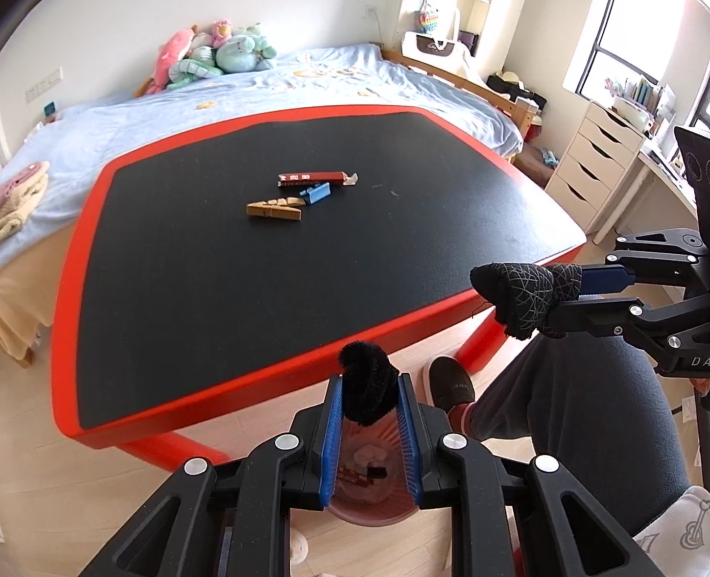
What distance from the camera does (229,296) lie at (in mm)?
242

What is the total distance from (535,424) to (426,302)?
20.2 centimetres

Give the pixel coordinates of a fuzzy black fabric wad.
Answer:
(366, 388)

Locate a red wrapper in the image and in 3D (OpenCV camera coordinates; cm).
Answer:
[313,177], at (-5.0, -13.3, 34.1)

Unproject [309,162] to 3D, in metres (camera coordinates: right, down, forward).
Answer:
(-0.064, -0.176, 0.393)

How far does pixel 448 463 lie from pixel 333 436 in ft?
0.112

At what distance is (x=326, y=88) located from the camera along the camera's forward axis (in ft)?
2.867

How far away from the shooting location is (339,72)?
1081mm

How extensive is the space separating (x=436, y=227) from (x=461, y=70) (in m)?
1.786

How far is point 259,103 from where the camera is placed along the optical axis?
2.383 ft

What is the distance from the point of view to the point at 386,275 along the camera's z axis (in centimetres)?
27.5

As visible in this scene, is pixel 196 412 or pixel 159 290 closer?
pixel 196 412

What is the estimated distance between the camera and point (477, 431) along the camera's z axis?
0.448m

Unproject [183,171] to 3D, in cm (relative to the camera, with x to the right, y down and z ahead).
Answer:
(-25.1, -17.5, 36.5)

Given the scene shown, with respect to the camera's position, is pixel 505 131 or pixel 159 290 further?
pixel 505 131

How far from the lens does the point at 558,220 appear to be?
15.37 inches

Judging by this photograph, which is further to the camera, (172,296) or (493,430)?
(493,430)

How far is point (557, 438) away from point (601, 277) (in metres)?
0.196

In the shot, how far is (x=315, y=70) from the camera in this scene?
1.083 meters
